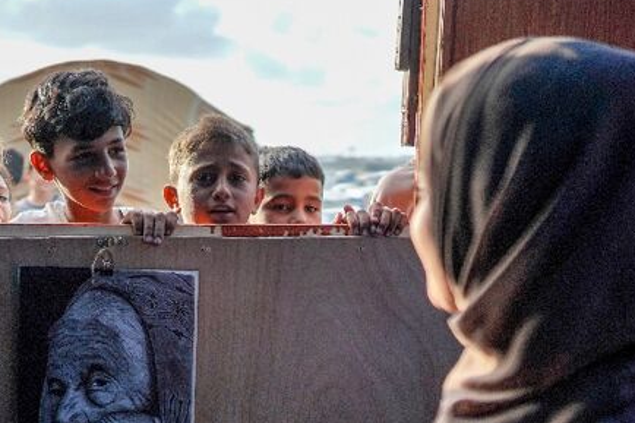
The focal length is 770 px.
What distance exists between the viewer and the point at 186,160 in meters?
2.40

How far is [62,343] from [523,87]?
3.07 feet

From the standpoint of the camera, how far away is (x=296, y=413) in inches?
58.1

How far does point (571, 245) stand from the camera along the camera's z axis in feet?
2.79

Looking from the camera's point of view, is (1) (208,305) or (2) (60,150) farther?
(2) (60,150)

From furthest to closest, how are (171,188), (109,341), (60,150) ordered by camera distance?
1. (171,188)
2. (60,150)
3. (109,341)

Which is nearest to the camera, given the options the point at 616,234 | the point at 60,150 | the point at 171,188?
the point at 616,234

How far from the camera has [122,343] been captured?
1403 millimetres

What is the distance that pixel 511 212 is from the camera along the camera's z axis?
0.88 metres

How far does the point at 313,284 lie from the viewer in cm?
148

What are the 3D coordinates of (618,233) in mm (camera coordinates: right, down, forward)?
(305, 25, 847)

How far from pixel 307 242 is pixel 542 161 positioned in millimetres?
671

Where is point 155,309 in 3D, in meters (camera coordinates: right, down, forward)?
(-0.31, 0.18, 1.42)

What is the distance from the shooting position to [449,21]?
1471 mm

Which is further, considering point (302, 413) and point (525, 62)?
point (302, 413)

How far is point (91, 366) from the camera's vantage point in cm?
139

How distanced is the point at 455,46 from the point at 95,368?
888 millimetres

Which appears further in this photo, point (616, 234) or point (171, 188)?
point (171, 188)

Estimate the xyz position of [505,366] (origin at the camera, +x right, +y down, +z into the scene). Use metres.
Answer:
(0.20, 0.17, 0.87)

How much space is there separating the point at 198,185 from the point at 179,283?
94 cm

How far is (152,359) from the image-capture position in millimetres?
1420

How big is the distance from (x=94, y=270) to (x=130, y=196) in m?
7.49

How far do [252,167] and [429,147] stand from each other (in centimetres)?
144
